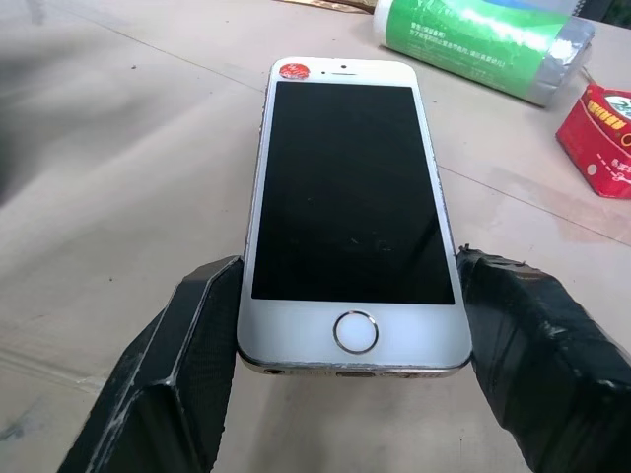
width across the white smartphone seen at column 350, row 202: 6 centimeters
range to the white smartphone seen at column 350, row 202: 11 centimeters
